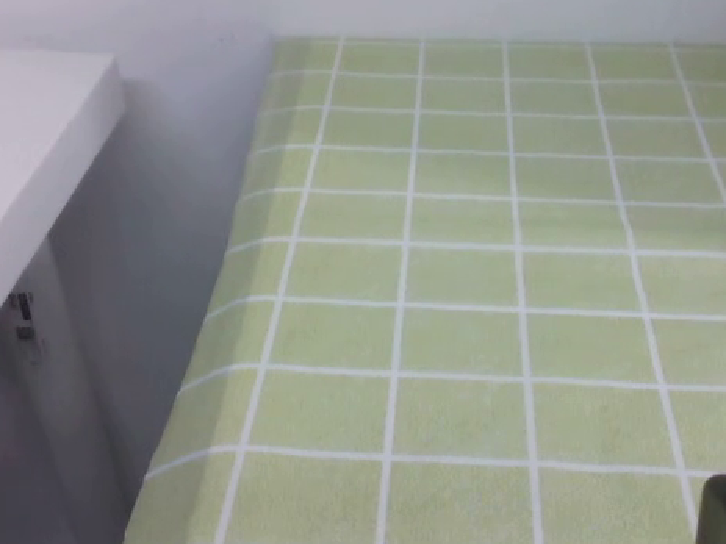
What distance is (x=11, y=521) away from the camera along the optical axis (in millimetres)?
767

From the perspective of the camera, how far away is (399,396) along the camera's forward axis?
0.326 meters

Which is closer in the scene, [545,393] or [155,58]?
[545,393]

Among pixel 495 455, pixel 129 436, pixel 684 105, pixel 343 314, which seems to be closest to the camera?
pixel 495 455

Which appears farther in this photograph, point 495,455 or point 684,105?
point 684,105

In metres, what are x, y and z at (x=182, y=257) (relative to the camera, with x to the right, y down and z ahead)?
(-0.125, -0.010, 0.668)

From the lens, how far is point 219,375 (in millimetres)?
337

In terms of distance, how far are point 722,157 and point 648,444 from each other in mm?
201

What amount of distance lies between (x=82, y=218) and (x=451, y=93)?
0.920 ft

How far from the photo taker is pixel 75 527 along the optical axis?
761mm

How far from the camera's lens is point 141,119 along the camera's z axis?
603mm

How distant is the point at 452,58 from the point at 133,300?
0.299 meters

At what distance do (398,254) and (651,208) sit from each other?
11.7 cm

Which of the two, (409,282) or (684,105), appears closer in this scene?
(409,282)

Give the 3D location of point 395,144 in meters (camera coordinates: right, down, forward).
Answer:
(0.016, -0.062, 0.467)

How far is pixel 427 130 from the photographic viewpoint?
47.8 cm

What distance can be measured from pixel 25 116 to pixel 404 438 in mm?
291

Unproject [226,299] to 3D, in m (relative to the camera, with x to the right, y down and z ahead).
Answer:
(-0.053, 0.011, 0.375)

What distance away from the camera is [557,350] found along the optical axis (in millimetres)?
342

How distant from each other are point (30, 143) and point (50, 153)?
0.47 inches

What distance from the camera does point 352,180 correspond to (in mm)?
441

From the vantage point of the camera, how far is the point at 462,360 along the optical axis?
1.114ft

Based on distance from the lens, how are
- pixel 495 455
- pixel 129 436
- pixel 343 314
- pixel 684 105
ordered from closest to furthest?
pixel 495 455
pixel 343 314
pixel 684 105
pixel 129 436
